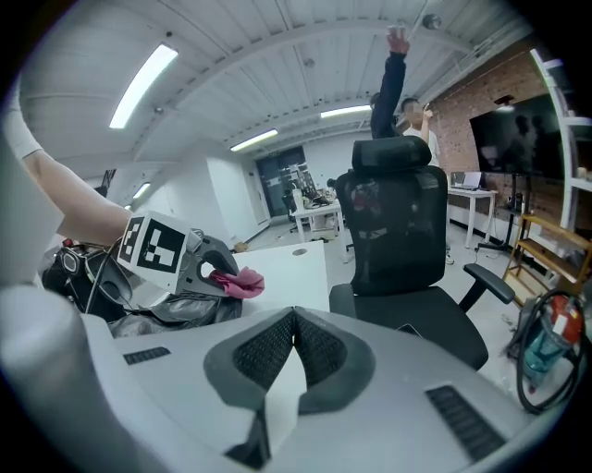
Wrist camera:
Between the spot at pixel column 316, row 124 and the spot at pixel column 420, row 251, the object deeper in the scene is the spot at pixel column 316, row 124.
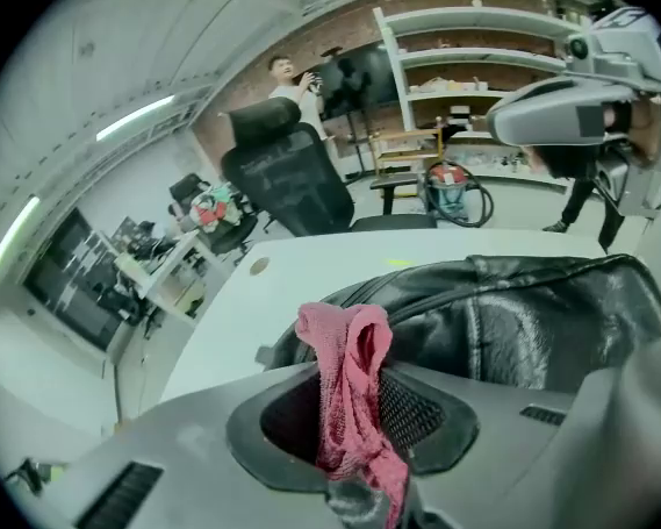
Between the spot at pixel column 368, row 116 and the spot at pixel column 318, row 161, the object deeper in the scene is the spot at pixel column 368, row 116.
